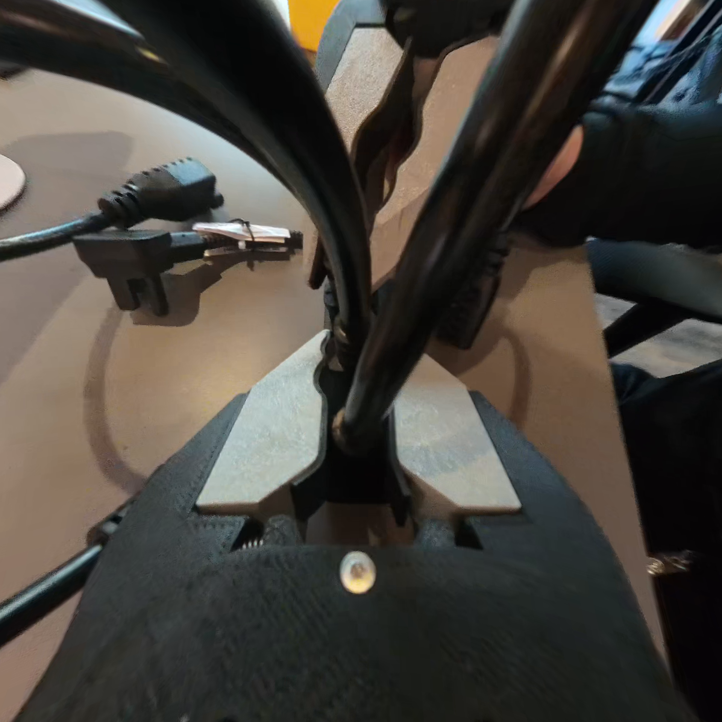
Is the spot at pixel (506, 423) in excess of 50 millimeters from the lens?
yep

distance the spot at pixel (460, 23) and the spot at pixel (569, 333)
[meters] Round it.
0.19

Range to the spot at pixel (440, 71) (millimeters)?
106

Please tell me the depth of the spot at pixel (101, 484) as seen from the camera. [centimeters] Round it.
14

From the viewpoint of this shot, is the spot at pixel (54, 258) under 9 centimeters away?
nope

